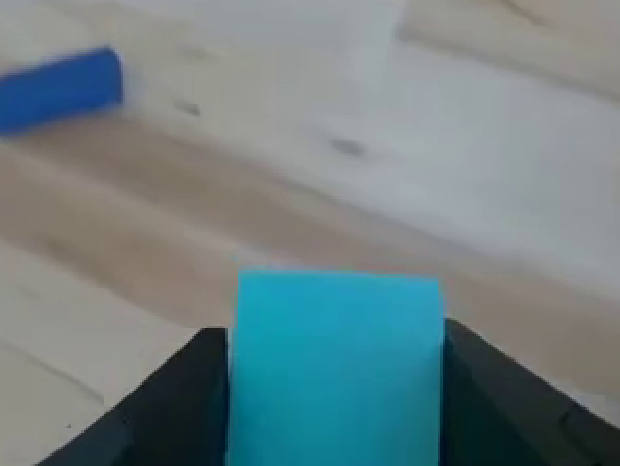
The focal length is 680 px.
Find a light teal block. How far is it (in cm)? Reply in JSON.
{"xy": [337, 331], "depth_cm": 9.5}
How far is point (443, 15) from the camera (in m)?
0.298
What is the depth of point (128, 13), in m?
0.342
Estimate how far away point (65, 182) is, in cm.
33.7
